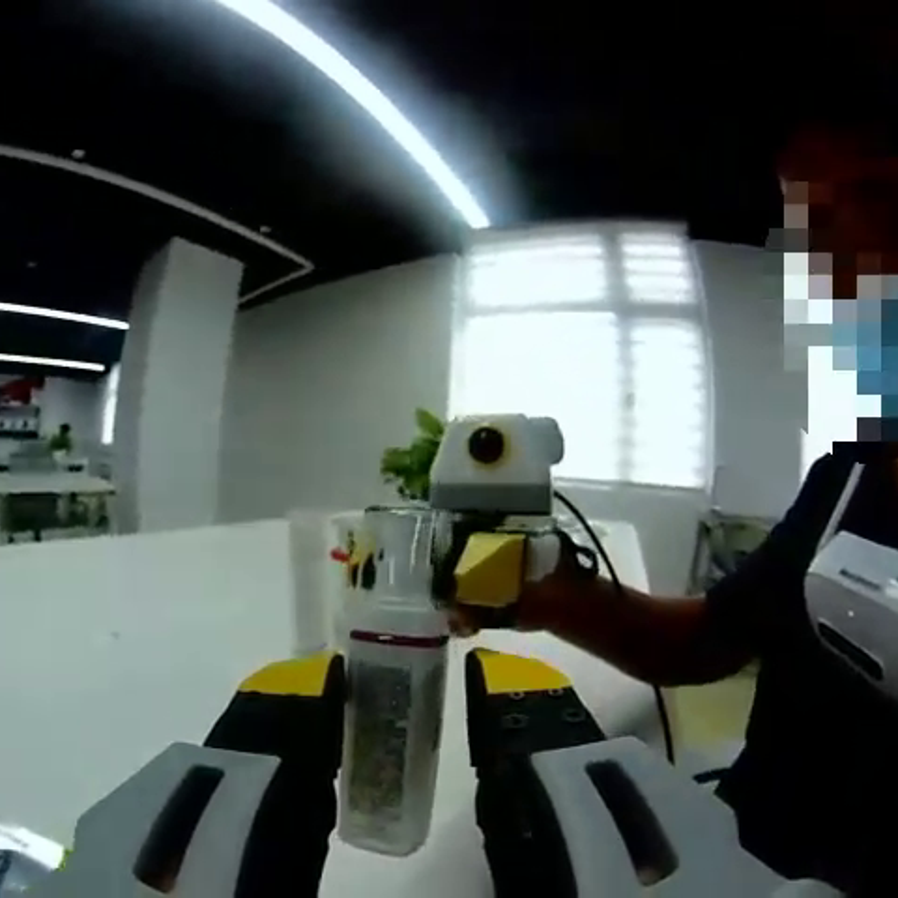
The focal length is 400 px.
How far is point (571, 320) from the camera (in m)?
2.288
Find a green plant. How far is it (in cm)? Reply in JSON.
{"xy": [403, 466], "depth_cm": 114.2}
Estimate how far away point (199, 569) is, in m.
0.718
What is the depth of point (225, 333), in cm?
274.9
